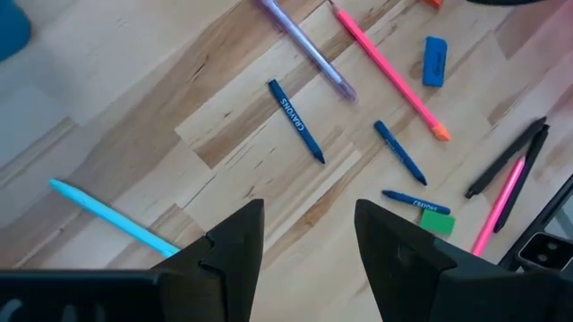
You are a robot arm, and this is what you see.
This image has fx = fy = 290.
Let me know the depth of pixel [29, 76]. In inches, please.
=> Depth: 8.1 in.
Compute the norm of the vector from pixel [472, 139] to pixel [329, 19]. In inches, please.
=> Close to 8.2 in.
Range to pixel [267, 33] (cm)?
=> I'd say 25.0 cm.
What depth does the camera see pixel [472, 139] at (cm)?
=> 32.6 cm, roughly.
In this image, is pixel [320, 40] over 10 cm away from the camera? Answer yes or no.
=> yes
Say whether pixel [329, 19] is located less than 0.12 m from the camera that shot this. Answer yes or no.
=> no
